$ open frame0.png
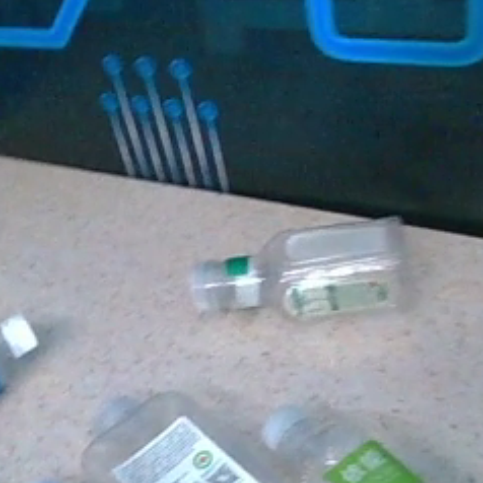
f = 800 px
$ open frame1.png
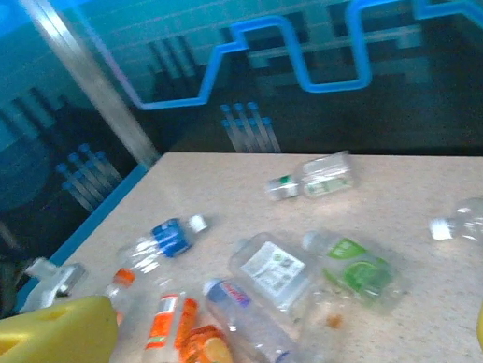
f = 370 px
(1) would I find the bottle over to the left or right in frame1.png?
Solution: right
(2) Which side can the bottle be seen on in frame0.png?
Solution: right
